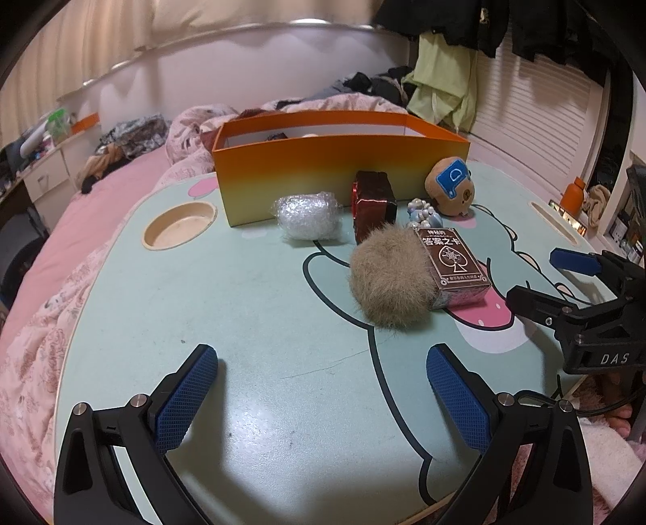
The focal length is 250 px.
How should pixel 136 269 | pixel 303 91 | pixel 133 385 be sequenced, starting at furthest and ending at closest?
pixel 303 91 → pixel 136 269 → pixel 133 385

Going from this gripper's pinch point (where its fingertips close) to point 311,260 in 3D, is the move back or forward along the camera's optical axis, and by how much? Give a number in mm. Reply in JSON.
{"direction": "forward", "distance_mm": 33}

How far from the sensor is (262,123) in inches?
9.29

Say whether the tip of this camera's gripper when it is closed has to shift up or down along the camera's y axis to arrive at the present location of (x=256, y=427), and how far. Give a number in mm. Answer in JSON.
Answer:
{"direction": "down", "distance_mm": 32}

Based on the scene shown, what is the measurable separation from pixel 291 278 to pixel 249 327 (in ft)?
0.134

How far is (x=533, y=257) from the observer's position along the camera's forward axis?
170 millimetres

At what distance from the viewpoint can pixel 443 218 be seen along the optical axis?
7.98 inches

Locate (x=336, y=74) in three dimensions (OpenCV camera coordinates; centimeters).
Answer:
(7.4, -104.4, 99.6)

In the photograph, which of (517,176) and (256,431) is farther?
(517,176)

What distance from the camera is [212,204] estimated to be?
221 mm

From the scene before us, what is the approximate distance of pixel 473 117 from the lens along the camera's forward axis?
2.529 ft

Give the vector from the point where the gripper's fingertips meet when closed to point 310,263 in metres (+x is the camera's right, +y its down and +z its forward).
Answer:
(-0.007, -0.041, 0.031)

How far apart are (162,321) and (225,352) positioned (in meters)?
0.050

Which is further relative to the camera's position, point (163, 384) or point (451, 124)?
point (451, 124)

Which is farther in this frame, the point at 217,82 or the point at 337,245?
the point at 217,82

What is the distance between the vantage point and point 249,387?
0.338ft

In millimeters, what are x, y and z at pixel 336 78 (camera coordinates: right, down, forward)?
(74, -1025, 1012)

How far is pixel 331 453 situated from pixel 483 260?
17.1 centimetres

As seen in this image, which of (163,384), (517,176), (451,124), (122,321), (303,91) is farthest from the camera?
(303,91)

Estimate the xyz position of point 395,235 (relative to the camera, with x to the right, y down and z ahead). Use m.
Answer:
(0.041, -0.021, 0.133)

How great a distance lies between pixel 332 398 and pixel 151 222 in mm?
234

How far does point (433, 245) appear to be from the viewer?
0.468 feet

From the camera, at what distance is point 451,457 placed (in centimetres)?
7.5

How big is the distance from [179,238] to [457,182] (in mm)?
249

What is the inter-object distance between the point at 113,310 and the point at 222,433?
4.81 inches

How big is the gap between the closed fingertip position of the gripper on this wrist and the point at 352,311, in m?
0.022

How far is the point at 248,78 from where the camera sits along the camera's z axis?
956 mm
